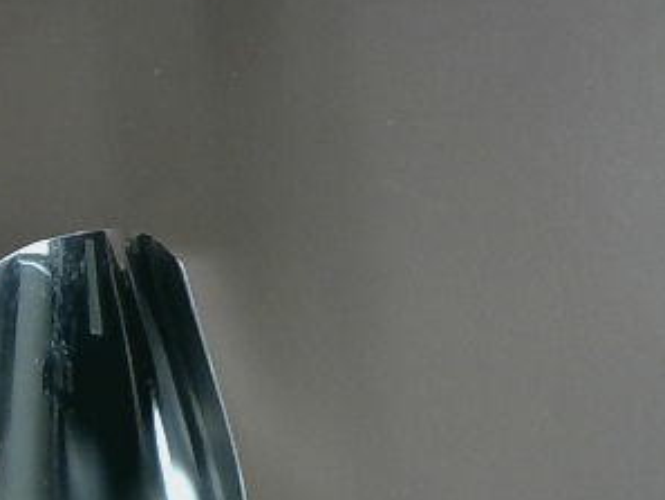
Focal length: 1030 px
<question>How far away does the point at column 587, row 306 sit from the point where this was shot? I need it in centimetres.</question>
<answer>approximately 33.8 centimetres</answer>
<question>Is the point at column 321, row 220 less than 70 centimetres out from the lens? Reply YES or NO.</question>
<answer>YES</answer>
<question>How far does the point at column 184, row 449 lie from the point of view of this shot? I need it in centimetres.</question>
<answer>approximately 32.1 centimetres</answer>
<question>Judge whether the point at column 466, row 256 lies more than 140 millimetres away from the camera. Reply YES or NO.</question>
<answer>YES</answer>
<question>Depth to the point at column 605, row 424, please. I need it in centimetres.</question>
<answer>approximately 33.9 centimetres</answer>
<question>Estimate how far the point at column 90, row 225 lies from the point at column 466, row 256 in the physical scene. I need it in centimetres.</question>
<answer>approximately 12.6 centimetres</answer>
